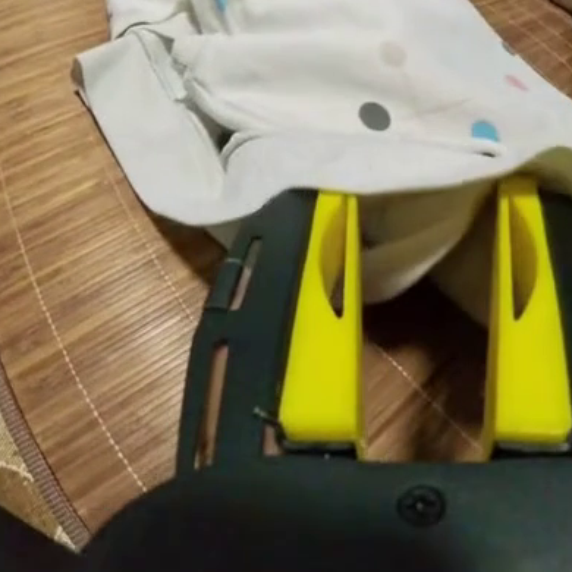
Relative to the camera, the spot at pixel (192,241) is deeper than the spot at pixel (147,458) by 5.4 centimetres.
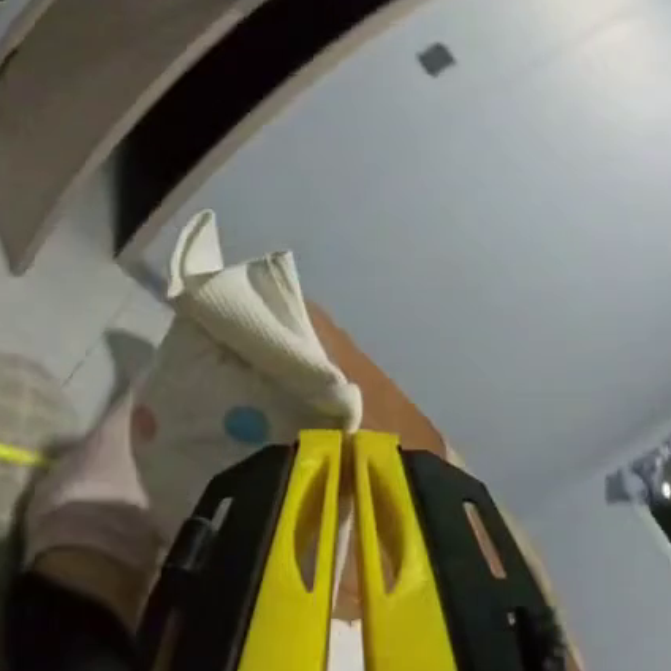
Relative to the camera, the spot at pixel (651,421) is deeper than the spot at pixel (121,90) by 127.6 centimetres.
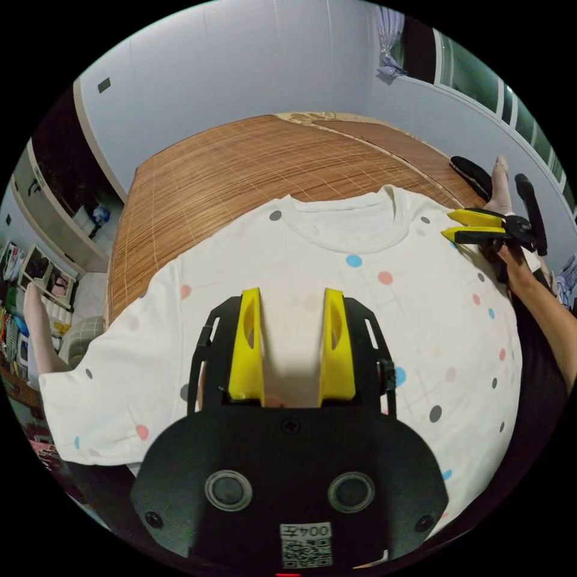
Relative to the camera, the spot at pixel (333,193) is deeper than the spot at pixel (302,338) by 12.1 centimetres.
